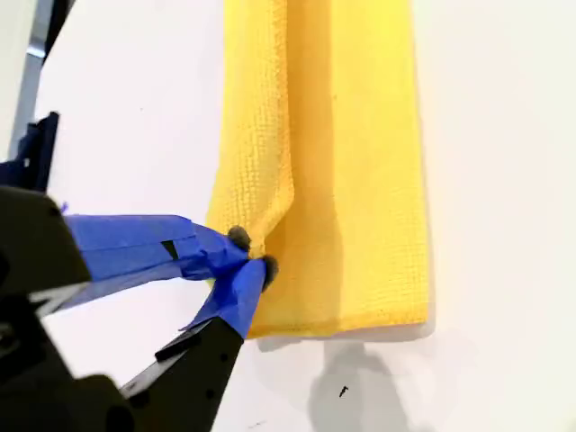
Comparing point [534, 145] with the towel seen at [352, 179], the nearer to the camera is point [534, 145].
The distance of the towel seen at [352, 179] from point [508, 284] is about 7 cm.
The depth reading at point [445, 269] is 15 cm.
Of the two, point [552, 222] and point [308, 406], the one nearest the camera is point [552, 222].
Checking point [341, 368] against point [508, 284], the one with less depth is point [508, 284].
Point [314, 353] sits 19 cm from the camera.
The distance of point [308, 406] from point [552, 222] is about 13 cm.
